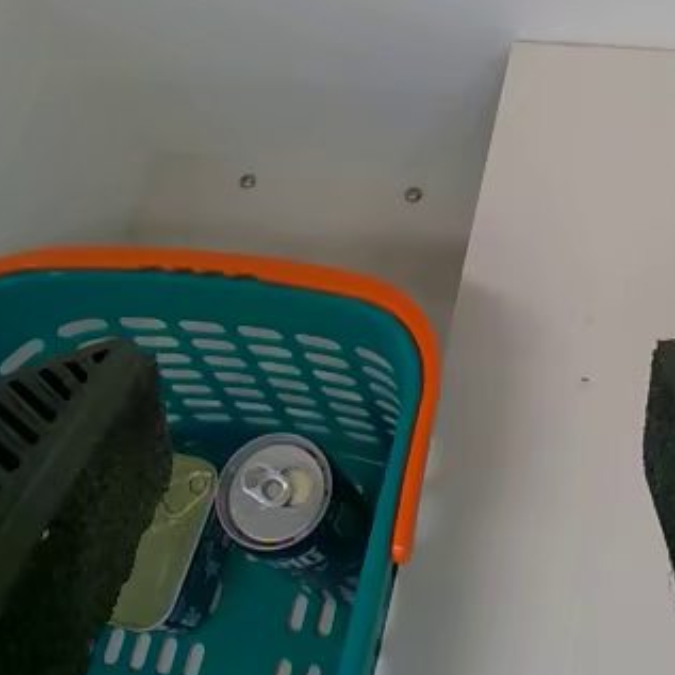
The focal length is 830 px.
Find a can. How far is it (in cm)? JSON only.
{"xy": [288, 509], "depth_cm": 37.5}
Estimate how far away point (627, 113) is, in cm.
47.6
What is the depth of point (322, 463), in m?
0.384
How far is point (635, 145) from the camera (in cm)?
46.5
